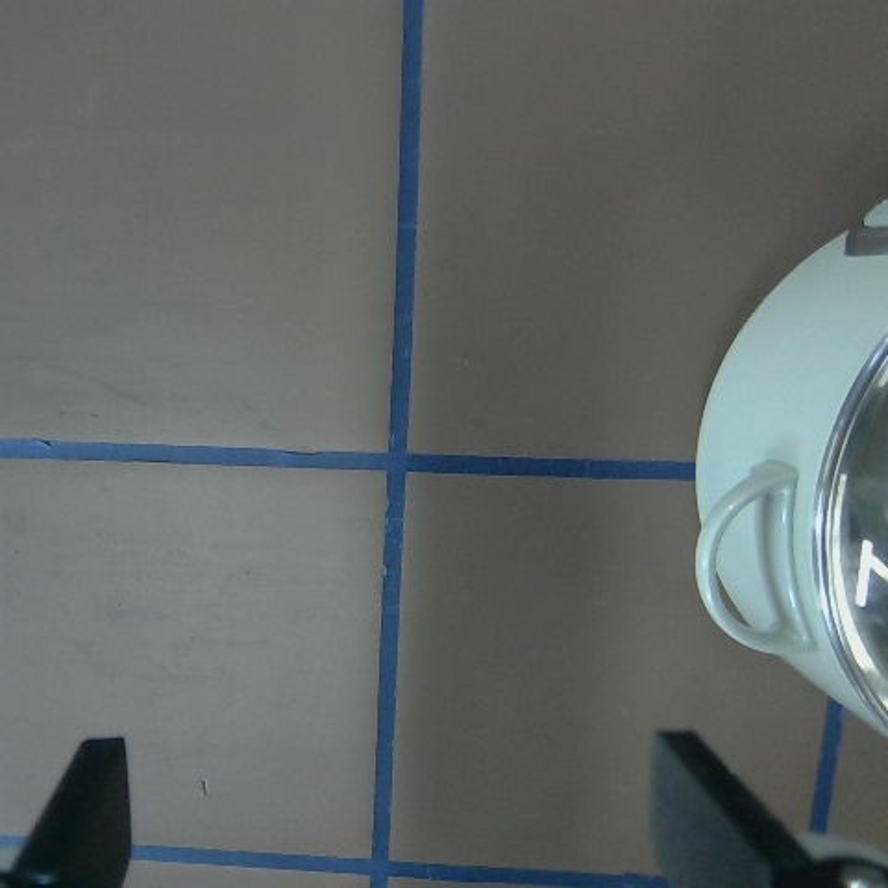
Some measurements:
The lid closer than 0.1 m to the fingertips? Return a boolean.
false
